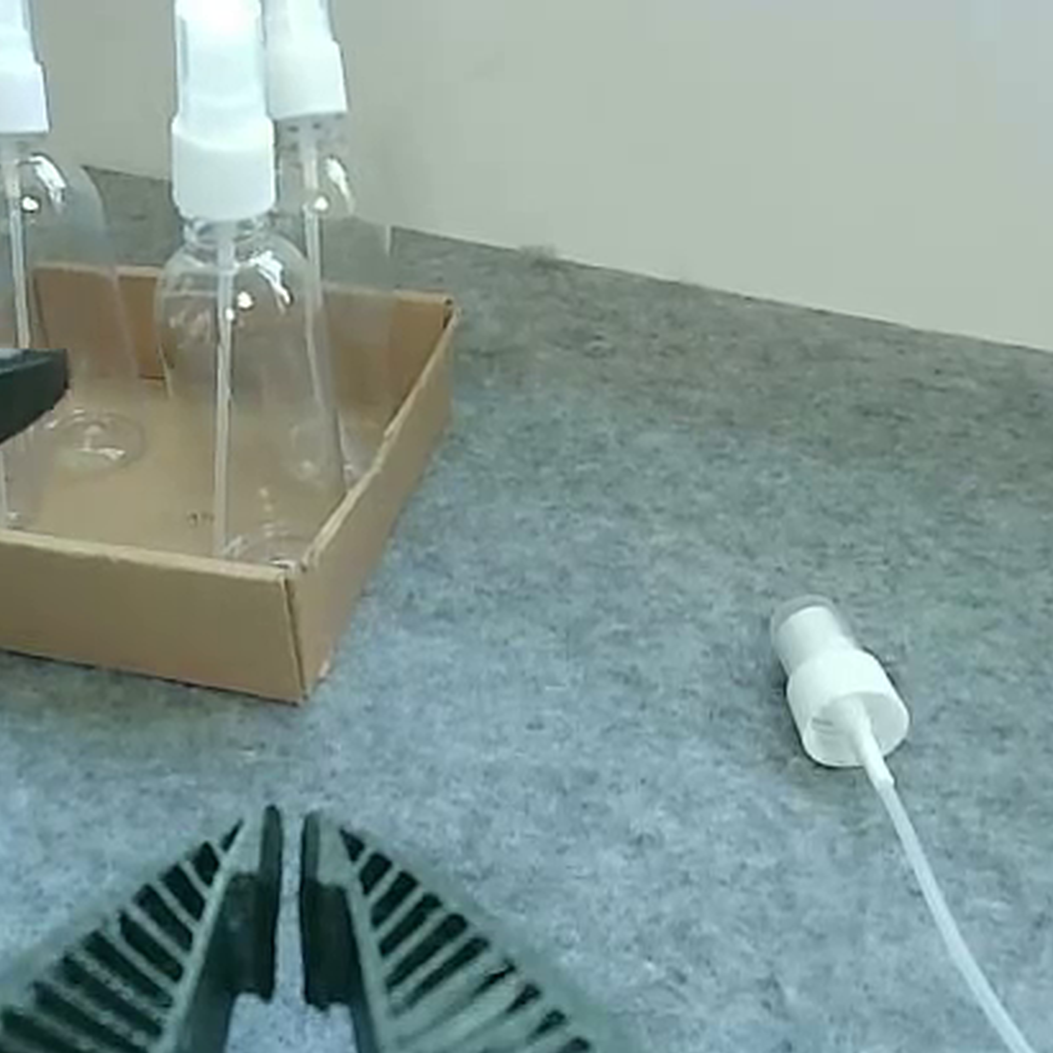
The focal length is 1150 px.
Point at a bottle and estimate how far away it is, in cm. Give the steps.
Pixel: (242, 306)
Edges: (158, 295), (307, 272)
Size in pixels = sqrt((307 - 158)^2 + (295 - 272)^2) = 151 px
Physical size: about 3.6 cm
Depth = focal length * physical size / size in pixels = 1150 * 3.6 / 151 = 27.4 cm
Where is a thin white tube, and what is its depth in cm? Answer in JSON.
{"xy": [867, 749], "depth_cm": 25.5}
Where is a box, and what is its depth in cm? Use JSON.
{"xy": [111, 595], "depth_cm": 28.1}
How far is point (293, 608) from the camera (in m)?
0.27
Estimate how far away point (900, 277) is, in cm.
41.2
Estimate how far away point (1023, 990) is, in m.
0.22
